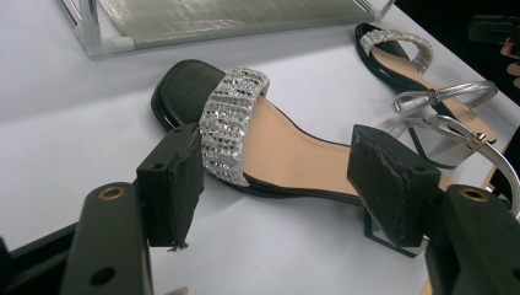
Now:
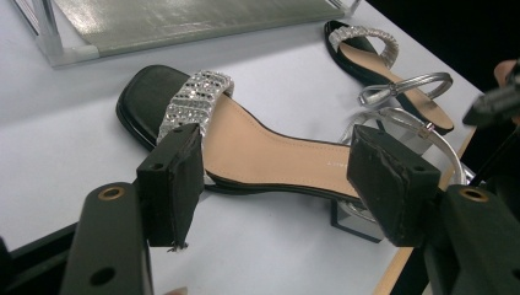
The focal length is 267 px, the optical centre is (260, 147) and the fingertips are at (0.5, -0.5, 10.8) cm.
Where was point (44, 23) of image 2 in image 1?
[86, 13]
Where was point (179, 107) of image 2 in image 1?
[218, 104]
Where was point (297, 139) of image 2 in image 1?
[333, 143]
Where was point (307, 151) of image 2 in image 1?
[342, 156]
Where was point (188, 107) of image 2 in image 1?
[227, 104]
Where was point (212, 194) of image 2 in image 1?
[245, 196]
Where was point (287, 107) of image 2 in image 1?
[319, 110]
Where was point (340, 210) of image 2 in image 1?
[373, 220]
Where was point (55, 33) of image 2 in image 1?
[95, 23]
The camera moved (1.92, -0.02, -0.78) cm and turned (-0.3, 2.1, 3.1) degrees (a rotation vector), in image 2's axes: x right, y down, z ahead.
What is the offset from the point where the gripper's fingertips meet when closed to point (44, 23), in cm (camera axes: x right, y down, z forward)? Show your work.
Match in image 1: (86, 13)
Lens distortion: small
With the camera's turn undone = (86, 13) rotated by (0.3, -2.1, -3.1) degrees = (64, 18)
Shift in x = 64 − 44 = 20 px
Pixels from centre = 64 − 260 = -196 px
Depth = (focal length × move right − pixels from centre × move ahead) ÷ shift = (267 × 1.92 − (-196) × (-0.78)) ÷ 20 = (512.64 − 152.88) ÷ 20 = 359.76 ÷ 20 = 18.0 cm
Right of the camera = (x − centre x) × depth ÷ focal length = (44 − 260) × 18.0 ÷ 267 = -14.6 cm
Down from the camera = (y − centre y) × depth ÷ focal length = (23 − 147) × 18.0 ÷ 267 = -8.4 cm
From the fingertips = (right, down, depth) − fingertips = (-14.6, -8.4, 18.0) − (0.5, -0.5, 10.8) = (-15.1, -7.9, 7.2) cm
Between the fingers? no
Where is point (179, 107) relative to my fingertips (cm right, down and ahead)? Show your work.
Match in image 1: (218, 104)
Lens distortion: small
With the camera's turn undone = (218, 104) rotated by (0.3, -2.1, -3.1) degrees = (206, 105)
Shift in x = 206 − 179 = 27 px
Pixels from centre = 206 − 260 = -54 px
Depth = (focal length × move right − pixels from centre × move ahead) ÷ shift = (267 × 1.92 − (-54) × (-0.78)) ÷ 27 = (512.64 − 42.12) ÷ 27 = 470.52 ÷ 27 = 17.4 cm
Right of the camera = (x − centre x) × depth ÷ focal length = (179 − 260) × 17.4 ÷ 267 = -5.3 cm
Down from the camera = (y − centre y) × depth ÷ focal length = (107 − 147) × 17.4 ÷ 267 = -2.6 cm
From the fingertips = (right, down, depth) − fingertips = (-5.3, -2.6, 17.4) − (0.5, -0.5, 10.8) = (-5.8, -2.1, 6.6) cm
Between the fingers? no
